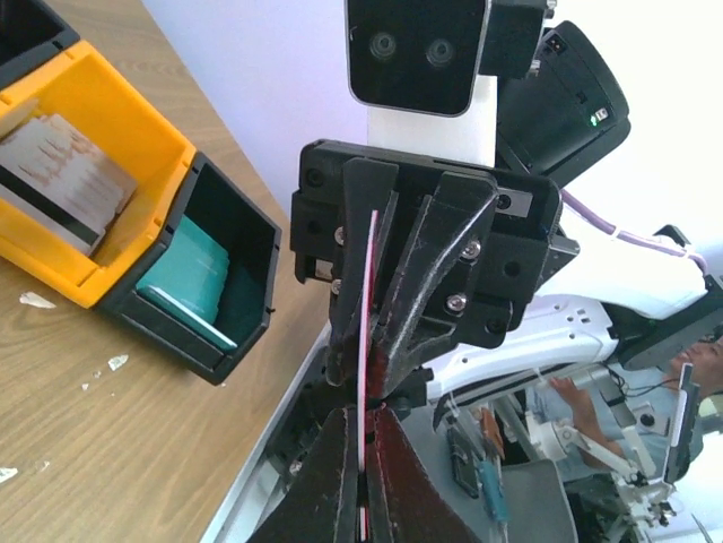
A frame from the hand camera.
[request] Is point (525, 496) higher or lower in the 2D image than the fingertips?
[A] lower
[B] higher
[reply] A
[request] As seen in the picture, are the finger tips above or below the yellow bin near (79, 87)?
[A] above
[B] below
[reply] B
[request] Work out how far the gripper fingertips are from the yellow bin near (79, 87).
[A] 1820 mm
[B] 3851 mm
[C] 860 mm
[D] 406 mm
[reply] D
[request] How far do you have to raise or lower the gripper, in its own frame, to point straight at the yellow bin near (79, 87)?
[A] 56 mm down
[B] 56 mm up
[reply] B
